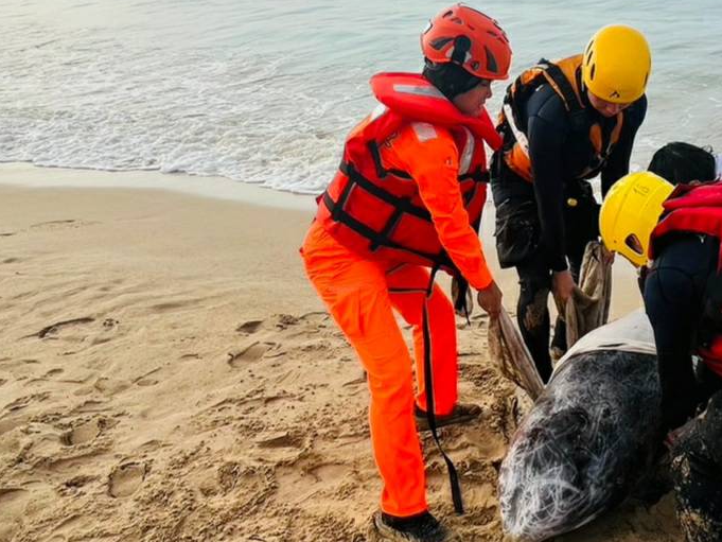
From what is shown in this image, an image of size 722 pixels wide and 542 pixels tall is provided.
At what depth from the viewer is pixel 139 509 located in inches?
138

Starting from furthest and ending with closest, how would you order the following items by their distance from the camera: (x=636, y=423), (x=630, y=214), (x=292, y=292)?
1. (x=292, y=292)
2. (x=636, y=423)
3. (x=630, y=214)

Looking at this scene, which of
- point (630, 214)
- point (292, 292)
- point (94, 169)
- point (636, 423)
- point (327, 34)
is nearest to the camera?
point (630, 214)

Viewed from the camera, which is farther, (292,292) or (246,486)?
(292,292)

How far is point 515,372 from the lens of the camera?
11.7ft

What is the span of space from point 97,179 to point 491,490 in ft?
20.5

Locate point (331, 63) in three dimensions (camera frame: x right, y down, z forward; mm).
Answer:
(-451, -3465, 13206)

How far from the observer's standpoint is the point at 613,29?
325cm

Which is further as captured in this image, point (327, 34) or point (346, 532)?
point (327, 34)

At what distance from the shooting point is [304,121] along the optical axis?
33.0ft

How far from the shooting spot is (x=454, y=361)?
3963 millimetres

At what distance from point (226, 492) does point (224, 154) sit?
5916 millimetres

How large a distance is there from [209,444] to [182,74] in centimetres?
1009

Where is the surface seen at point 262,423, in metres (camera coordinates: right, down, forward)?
(-0.47, 0.76, 4.05)

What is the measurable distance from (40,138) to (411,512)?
8.42 m

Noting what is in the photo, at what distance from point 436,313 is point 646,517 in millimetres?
1297

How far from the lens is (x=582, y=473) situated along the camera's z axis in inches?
119

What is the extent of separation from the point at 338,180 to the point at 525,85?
1166 mm

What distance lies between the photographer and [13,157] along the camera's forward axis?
31.2 ft

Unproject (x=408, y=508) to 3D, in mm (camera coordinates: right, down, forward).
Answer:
(198, 936, 3128)

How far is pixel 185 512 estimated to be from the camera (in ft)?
11.4

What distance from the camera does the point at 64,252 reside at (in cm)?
633

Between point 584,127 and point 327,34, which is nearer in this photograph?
point 584,127
